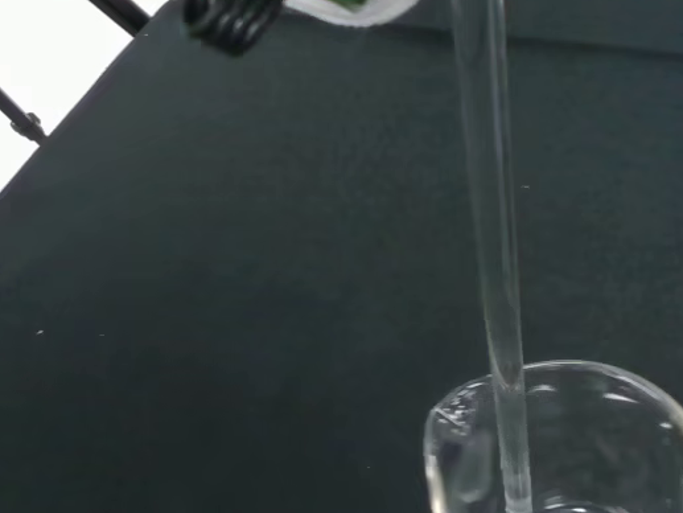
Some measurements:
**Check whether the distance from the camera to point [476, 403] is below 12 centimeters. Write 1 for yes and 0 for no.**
0

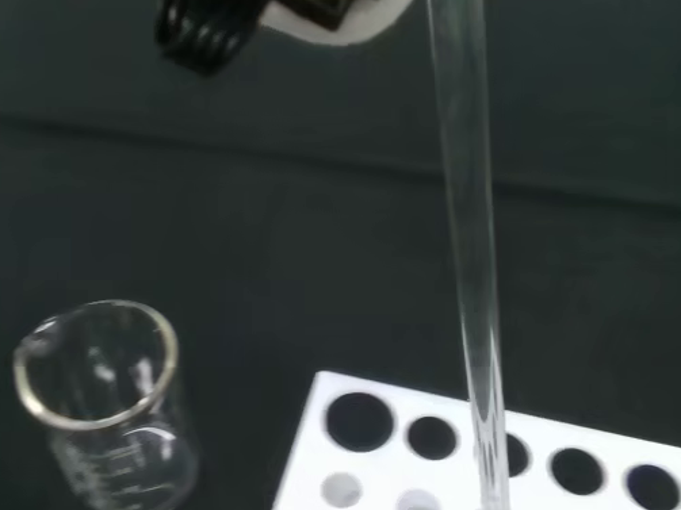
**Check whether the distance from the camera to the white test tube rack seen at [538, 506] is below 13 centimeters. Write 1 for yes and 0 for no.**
0

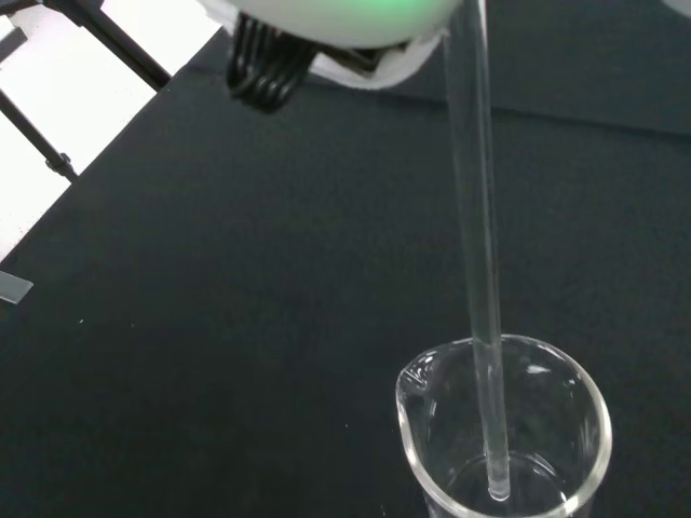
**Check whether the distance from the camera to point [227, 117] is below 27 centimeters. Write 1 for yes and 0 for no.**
0

